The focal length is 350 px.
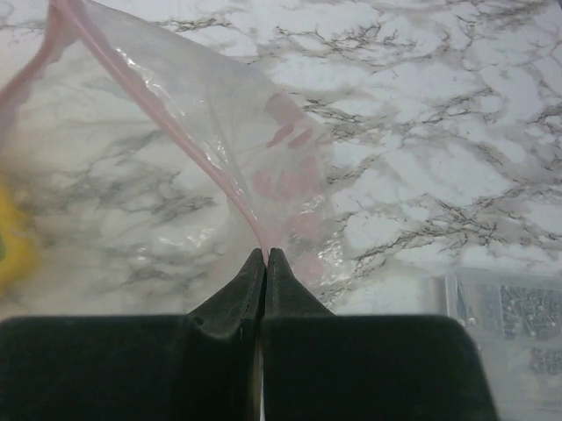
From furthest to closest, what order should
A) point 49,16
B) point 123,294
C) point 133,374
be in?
point 49,16
point 123,294
point 133,374

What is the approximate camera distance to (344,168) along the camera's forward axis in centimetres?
40.8

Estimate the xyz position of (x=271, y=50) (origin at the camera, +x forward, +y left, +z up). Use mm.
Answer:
(449, 15, 212)

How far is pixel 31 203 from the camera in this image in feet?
1.158

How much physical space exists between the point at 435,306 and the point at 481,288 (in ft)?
0.191

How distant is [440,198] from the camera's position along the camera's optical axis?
0.411 m

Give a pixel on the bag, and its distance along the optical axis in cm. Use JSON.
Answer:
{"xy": [202, 167], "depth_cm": 38.8}

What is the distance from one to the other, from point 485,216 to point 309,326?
1.469ft

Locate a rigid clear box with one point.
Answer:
[509,316]

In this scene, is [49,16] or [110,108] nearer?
[110,108]

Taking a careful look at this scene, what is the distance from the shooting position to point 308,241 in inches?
14.71

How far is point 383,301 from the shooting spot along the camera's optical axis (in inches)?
14.37

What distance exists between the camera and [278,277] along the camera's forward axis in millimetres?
110

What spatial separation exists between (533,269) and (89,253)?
491 millimetres

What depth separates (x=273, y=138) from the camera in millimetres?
409

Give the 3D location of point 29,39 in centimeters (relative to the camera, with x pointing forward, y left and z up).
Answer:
(41.2, 30.7, 21.0)

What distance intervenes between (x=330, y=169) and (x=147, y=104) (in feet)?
0.743

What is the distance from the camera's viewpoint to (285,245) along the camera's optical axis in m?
0.368

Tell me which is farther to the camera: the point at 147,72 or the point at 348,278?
the point at 147,72
